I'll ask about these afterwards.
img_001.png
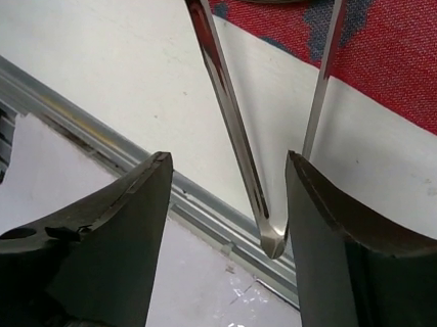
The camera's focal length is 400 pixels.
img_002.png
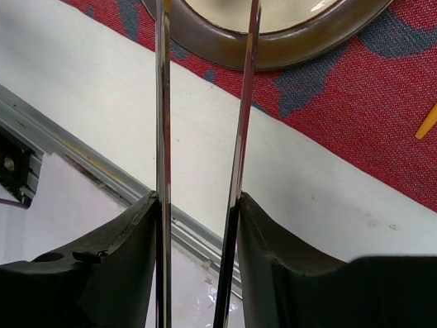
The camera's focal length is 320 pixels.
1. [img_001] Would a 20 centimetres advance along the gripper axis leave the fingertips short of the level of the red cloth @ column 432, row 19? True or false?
False.
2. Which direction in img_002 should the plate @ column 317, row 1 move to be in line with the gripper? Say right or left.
left
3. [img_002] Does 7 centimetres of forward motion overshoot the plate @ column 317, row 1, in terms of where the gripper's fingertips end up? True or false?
False.
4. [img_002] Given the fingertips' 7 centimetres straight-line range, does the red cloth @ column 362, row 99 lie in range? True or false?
False.
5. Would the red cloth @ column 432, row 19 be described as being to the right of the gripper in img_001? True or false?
True.
